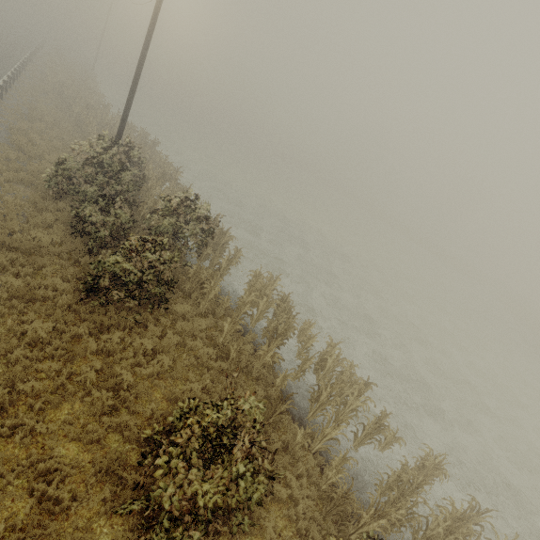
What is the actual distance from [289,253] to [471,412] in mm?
14752

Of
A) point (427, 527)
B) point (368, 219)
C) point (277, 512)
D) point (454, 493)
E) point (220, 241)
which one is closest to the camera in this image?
point (277, 512)

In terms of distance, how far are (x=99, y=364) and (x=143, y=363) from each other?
1.22 m

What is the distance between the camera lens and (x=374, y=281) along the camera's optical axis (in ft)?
90.4

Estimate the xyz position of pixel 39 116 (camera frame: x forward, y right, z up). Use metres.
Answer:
(21.20, -16.22, 10.81)

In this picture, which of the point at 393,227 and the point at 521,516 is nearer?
the point at 521,516

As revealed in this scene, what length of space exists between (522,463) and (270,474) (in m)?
16.3

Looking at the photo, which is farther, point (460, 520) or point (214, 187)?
point (214, 187)

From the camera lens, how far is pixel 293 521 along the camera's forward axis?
732 cm

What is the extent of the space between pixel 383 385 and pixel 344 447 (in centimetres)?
517

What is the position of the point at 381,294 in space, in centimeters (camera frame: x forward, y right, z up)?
(2536, 942, -210)

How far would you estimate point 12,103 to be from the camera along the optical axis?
21.6 m

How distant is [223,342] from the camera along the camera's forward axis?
11.0 m

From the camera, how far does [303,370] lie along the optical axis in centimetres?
1108

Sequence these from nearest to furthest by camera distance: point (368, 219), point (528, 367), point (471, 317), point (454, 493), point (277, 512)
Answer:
point (277, 512) → point (454, 493) → point (528, 367) → point (471, 317) → point (368, 219)

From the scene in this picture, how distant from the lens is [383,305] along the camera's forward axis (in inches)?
925

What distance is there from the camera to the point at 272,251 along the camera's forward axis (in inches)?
865

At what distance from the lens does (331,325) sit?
1687cm

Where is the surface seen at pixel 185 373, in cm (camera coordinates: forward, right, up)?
(926, -257, -316)

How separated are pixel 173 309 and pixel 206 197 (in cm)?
1608

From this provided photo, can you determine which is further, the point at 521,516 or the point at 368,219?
the point at 368,219
